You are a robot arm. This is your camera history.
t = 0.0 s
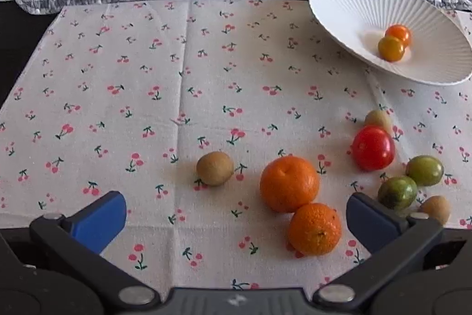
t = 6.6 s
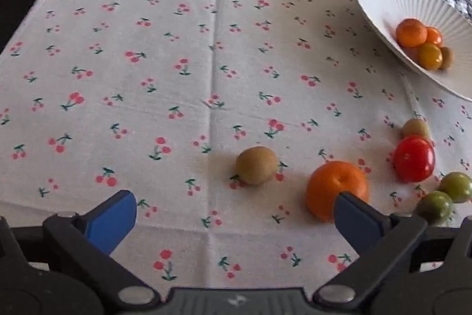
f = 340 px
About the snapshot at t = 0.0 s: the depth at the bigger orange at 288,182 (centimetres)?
22.8 cm

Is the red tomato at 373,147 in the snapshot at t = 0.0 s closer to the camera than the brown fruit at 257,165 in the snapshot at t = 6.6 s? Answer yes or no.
no

